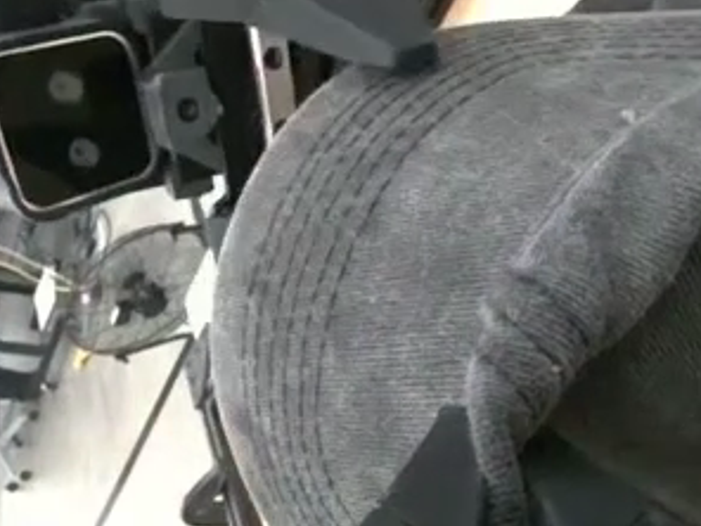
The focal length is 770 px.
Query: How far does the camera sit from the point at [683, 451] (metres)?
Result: Its depth is about 0.11 metres.
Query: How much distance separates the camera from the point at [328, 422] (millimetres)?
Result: Roughly 115 millimetres.
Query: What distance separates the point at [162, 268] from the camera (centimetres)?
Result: Approximately 265 centimetres.
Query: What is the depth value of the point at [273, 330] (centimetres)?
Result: I'd say 12 centimetres.
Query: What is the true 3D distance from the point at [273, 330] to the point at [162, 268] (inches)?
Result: I get 103 inches.
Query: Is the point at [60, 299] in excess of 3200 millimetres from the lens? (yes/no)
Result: yes
